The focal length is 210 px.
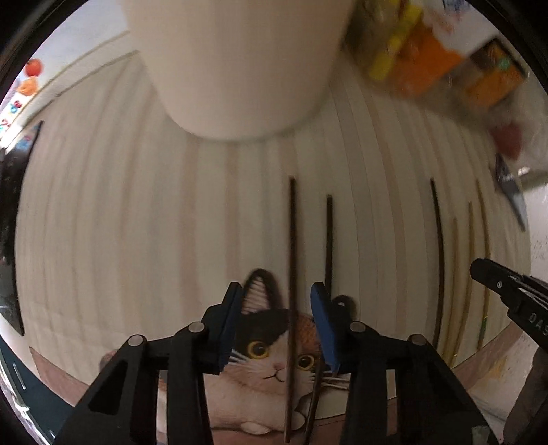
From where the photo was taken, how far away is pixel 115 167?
0.138 meters

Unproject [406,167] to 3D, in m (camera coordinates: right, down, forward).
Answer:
(0.120, -0.059, 0.161)

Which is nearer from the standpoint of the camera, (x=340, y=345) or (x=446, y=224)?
(x=340, y=345)

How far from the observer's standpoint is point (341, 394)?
0.424 ft

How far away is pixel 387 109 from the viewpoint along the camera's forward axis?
168 millimetres

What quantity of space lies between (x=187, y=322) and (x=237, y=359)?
0.045 meters

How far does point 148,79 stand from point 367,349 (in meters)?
0.287

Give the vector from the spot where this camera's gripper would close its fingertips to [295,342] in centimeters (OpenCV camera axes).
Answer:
(1.3, 4.4, 0.3)

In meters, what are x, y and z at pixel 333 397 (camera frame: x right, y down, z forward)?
(0.047, 0.139, 0.129)

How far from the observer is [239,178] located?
147 millimetres

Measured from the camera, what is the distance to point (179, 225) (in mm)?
139

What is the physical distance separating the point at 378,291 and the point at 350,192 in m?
0.081

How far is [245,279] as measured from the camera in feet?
0.457

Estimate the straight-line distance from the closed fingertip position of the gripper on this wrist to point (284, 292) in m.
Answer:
0.013

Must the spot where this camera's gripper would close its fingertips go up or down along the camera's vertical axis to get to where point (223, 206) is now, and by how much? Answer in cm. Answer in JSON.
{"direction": "up", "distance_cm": 5.2}

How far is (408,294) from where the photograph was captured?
0.149m

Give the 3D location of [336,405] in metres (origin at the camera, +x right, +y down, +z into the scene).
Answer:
(0.051, 0.150, 0.128)

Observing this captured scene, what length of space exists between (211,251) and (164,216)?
0.046 m

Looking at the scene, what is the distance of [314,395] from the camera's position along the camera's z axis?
4.98 inches

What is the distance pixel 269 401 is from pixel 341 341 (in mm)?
111

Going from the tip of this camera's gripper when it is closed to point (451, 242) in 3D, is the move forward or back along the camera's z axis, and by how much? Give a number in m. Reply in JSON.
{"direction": "forward", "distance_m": 0.029}

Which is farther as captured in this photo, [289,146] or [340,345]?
[289,146]

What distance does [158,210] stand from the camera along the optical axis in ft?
0.455

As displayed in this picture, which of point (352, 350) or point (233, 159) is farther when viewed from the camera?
point (233, 159)

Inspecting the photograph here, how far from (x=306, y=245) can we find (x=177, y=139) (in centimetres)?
13.3
